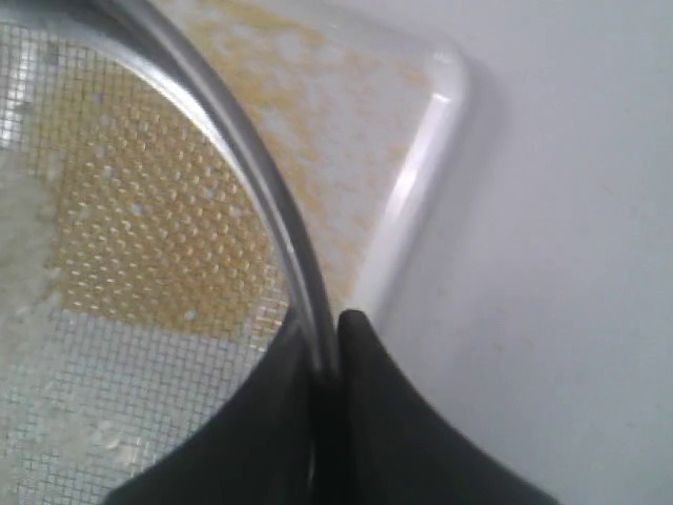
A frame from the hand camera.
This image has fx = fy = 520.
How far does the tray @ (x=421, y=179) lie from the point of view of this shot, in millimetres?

It's about 262 millimetres away.

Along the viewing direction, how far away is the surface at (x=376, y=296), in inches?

It's about 10.2 inches away.

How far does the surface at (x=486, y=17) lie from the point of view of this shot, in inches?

Around 10.3 inches.

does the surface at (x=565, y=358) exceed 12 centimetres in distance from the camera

Yes.

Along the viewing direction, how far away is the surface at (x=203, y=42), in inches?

That's 9.9 inches.

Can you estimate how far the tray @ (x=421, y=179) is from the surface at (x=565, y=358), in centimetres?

roughly 12.0 centimetres

